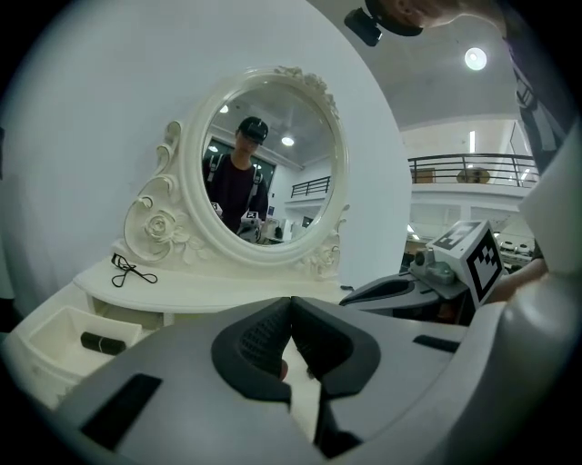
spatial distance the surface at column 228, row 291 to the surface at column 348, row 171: 589 mm.
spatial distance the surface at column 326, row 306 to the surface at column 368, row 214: 723 mm.
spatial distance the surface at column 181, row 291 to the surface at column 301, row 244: 339 mm.
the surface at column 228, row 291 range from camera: 271 mm.
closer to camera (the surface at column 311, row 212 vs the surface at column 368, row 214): The surface at column 311, row 212.
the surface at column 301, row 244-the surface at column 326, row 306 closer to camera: The surface at column 326, row 306.
